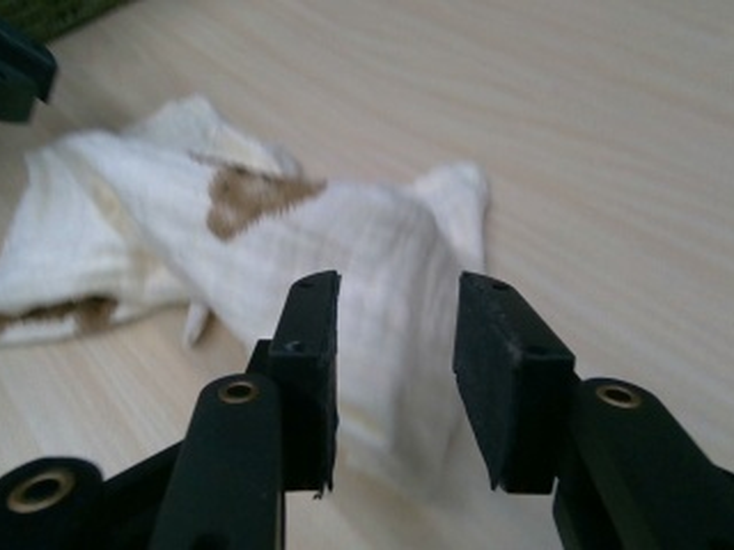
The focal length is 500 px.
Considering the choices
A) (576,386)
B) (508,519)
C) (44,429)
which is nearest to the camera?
(576,386)

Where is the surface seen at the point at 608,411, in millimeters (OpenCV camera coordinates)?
(31, 17, 65)

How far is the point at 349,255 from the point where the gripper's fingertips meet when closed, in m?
0.051

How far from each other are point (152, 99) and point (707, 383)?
0.990 ft

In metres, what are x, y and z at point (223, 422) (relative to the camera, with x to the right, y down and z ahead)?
(-0.018, 0.018, 0.060)

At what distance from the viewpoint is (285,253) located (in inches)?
6.39

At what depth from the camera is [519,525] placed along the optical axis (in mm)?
152

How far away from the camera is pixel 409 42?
29.7cm

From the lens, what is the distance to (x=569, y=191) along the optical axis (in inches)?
8.84

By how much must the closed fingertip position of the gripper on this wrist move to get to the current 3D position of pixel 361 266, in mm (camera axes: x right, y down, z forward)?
(-6, -9, 48)

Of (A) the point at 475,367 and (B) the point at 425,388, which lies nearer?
(A) the point at 475,367

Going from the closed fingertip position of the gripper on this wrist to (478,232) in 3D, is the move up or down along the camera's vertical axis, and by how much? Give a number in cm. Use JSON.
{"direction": "up", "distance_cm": 2.5}

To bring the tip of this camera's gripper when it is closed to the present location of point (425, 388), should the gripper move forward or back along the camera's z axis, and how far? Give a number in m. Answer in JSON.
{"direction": "forward", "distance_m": 0.050}

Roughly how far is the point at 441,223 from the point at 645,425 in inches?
6.35

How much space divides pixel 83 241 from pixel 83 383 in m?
0.060

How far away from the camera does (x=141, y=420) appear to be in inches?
7.02

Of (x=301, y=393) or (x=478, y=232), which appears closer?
(x=301, y=393)

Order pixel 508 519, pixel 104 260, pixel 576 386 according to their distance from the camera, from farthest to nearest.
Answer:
1. pixel 104 260
2. pixel 508 519
3. pixel 576 386

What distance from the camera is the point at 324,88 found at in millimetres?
280

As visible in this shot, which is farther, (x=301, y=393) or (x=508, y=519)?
(x=508, y=519)

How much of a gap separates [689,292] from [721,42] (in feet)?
0.557

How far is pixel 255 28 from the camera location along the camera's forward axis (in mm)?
320

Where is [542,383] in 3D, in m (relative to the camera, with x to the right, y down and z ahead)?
(0.024, 0.015, 0.070)

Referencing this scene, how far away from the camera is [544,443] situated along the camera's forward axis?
0.240 feet

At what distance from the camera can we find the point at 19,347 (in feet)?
0.656

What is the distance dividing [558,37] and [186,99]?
216 millimetres

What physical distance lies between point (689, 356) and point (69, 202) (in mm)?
254
